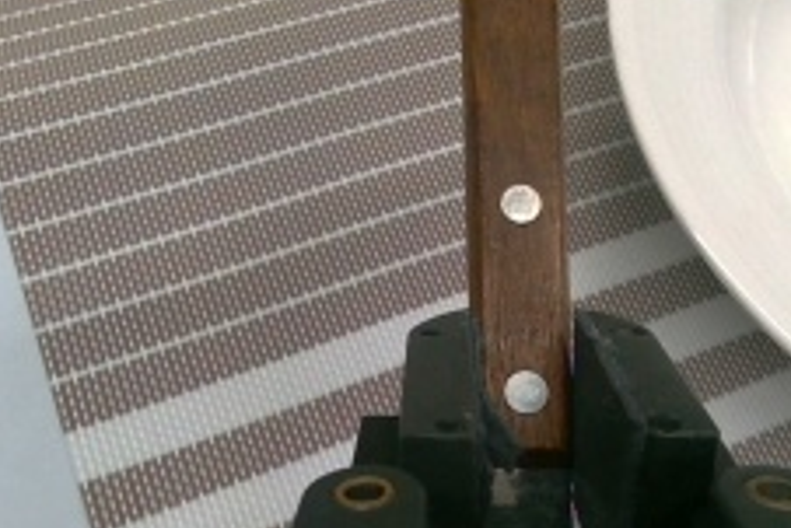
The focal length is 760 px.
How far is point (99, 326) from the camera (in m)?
0.167
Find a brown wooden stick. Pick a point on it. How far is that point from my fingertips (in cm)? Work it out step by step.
Where the fingertips would meet: at (517, 410), depth ≈ 11.2 cm
Brown wooden stick: at (523, 113), depth ≈ 10.3 cm
Ahead = object depth - fingertip depth = 10.3 - 11.2 = -0.9 cm
Right of the fingertips ≈ 0.0 cm
Down from the fingertips ≈ -4.1 cm
Distance = √(ahead² + right² + down²) = √((-0.9)² + 0.0² + (-4.1)²) = 4.2 cm
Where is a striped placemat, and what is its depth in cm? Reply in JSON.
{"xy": [218, 82], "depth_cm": 19.2}
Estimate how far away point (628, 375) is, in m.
0.085
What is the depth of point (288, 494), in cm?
15.8
